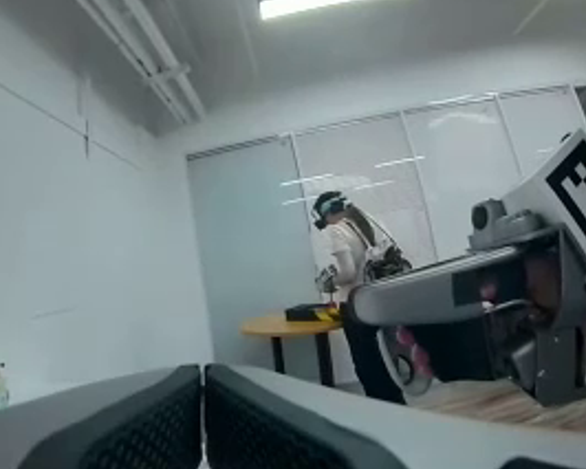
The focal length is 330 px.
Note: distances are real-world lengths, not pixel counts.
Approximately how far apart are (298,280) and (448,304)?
289.9 cm

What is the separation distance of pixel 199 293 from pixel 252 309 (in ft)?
1.682

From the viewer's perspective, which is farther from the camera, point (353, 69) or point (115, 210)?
point (353, 69)

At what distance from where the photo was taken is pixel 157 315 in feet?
7.955

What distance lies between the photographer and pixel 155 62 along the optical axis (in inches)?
83.40

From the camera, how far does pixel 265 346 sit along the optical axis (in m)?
3.040

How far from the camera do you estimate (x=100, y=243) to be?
178.1 centimetres

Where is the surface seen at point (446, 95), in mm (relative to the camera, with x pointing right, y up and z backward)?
(1574, 1335, -3179)

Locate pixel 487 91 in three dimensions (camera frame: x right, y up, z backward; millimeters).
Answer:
(2057, 1398, -3187)

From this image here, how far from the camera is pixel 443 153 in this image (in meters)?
3.160

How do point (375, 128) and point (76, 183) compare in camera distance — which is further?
point (375, 128)

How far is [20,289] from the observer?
3.534 ft

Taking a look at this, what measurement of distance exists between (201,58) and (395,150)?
217.5 centimetres

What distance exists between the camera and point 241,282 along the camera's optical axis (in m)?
3.064

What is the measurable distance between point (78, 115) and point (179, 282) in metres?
1.744

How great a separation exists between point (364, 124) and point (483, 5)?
207.3 centimetres

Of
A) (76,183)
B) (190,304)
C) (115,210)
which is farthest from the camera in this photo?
(190,304)

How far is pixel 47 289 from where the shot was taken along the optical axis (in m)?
1.248

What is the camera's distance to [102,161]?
1.936m

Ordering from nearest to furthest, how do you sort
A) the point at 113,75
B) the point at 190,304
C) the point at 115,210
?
the point at 115,210 < the point at 113,75 < the point at 190,304

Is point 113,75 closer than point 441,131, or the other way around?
point 113,75

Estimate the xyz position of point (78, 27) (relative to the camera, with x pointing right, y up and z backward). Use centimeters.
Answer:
(-146.8, 151.8, -178.2)

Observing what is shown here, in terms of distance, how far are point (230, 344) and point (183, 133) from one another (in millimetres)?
2144
